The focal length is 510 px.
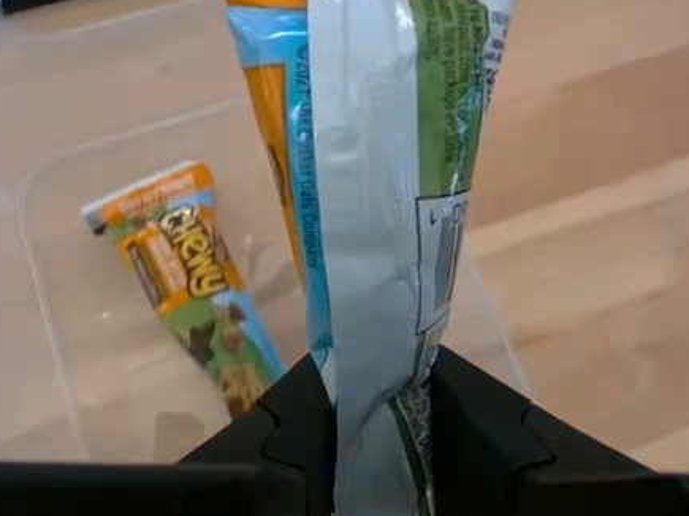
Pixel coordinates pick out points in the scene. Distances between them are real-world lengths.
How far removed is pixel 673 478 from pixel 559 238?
0.627 ft

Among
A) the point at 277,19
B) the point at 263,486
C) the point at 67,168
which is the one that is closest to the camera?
the point at 263,486

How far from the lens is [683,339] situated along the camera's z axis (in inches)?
8.30

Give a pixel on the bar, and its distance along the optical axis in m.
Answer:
(371,219), 0.070 m

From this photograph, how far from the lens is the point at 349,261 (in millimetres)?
72

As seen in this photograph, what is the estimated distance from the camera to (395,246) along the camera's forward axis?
72mm

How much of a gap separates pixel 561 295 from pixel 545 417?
0.485 feet

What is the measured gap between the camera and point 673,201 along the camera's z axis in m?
0.228

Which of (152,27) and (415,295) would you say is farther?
(152,27)

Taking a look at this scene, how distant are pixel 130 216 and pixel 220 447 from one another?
0.415ft

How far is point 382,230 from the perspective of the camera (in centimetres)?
7.1

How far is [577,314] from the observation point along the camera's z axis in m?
0.206

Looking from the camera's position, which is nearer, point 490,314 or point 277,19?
point 277,19

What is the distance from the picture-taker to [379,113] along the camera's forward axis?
6.7 centimetres

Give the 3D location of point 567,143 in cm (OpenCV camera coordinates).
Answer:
(9.5, -4.9, 22.8)

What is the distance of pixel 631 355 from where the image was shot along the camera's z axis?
20.5 centimetres

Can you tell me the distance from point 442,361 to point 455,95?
0.045 meters

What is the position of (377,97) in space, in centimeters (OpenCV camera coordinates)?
(0.4, -2.0, 6.6)
